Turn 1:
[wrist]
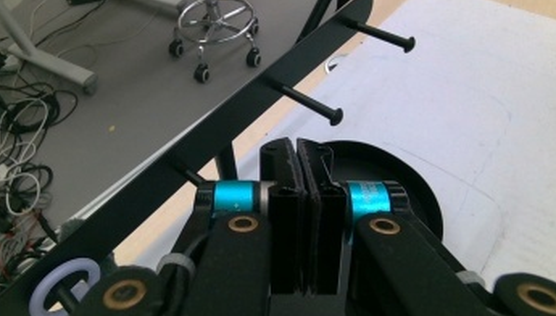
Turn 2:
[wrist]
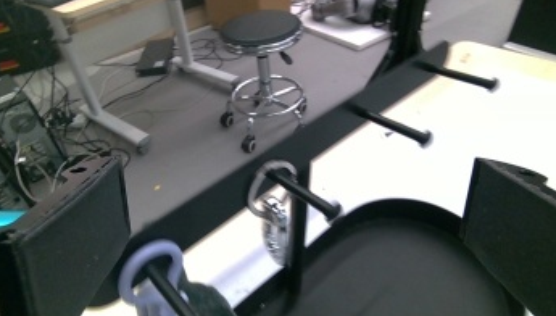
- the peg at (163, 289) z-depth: 121 millimeters.
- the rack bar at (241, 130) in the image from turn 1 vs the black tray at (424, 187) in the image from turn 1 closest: The rack bar.
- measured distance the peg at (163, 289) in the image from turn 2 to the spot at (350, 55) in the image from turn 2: 2087 millimeters.
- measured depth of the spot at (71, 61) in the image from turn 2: 1413 millimeters.
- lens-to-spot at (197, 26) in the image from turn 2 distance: 2422 millimeters.
